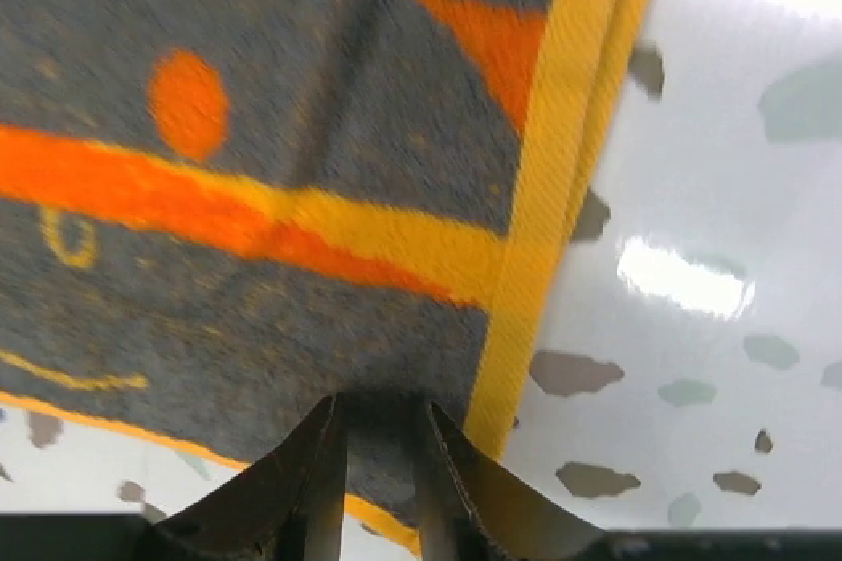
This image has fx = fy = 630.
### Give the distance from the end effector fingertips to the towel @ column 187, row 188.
Approx. 6.6 centimetres.

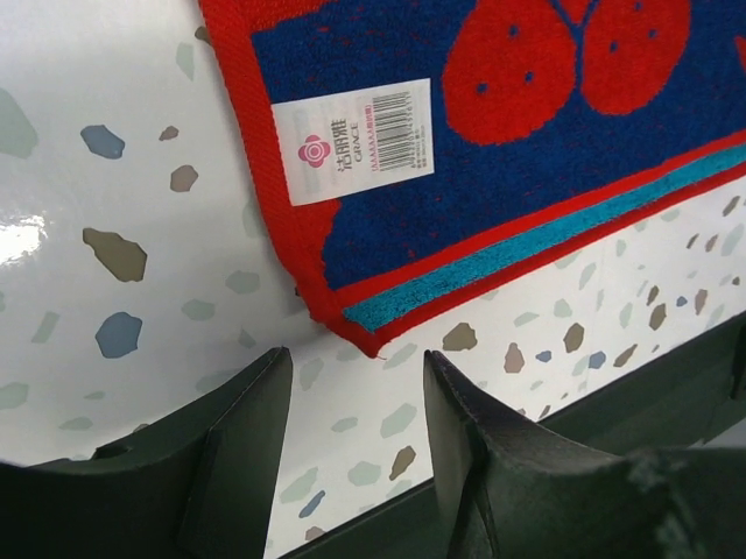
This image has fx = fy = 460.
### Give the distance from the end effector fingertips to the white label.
Approx. 6.9 centimetres.

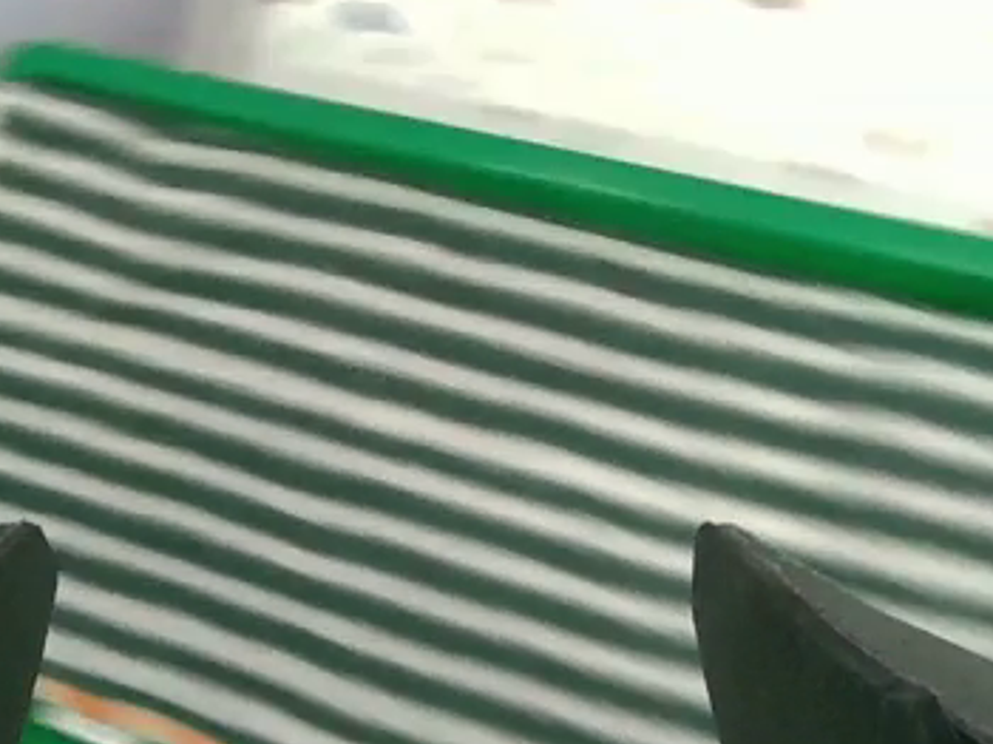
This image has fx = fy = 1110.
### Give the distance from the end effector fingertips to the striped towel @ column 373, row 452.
Approx. 17.8 centimetres.

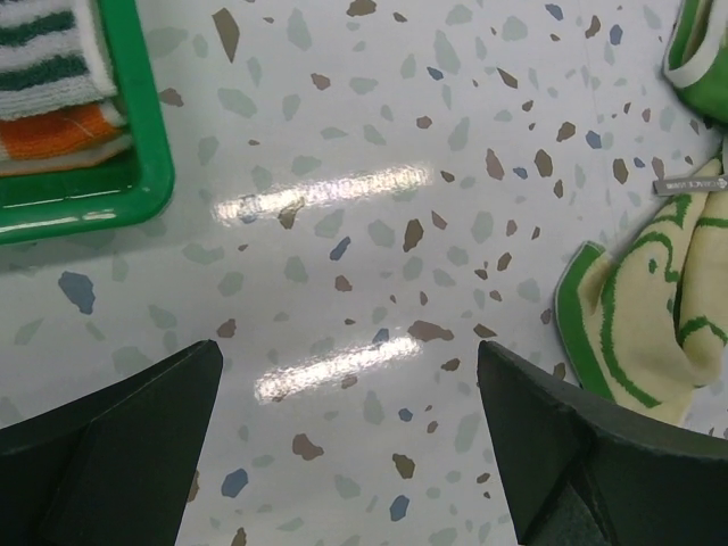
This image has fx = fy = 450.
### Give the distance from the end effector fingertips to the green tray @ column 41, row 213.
Approx. 11.4 centimetres.

